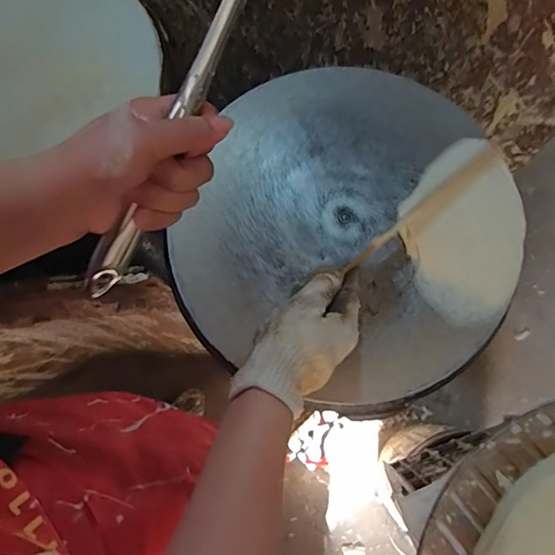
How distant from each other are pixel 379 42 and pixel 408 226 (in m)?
0.409

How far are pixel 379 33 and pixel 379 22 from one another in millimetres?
22

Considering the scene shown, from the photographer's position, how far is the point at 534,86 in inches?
29.51

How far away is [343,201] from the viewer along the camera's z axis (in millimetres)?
530

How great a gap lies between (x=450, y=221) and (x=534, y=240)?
3.708ft

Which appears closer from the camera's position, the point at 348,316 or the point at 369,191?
the point at 348,316

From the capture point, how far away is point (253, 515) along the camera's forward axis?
1.096 feet

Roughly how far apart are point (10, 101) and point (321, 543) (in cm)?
122.4

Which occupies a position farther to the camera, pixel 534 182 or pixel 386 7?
pixel 534 182

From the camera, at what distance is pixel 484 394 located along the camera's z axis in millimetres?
1353

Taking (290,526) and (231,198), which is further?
(290,526)

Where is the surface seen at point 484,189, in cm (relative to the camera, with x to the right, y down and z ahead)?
(22.3, -9.5, 51.6)

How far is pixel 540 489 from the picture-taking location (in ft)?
1.549

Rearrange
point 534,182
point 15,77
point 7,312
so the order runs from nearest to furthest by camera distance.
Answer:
point 15,77, point 7,312, point 534,182

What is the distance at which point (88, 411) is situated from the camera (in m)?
0.627

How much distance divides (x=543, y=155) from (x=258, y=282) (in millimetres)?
1360

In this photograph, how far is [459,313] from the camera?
0.503 meters

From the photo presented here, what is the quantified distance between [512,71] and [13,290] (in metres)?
0.787

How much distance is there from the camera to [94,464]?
49.3 centimetres

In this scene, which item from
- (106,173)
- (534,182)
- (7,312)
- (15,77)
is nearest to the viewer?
(106,173)

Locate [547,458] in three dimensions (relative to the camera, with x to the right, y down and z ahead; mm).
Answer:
(285, 191, 508)

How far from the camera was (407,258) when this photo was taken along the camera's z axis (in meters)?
0.517

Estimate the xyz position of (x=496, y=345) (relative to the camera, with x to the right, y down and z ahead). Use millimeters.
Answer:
(634, 198, 1391)
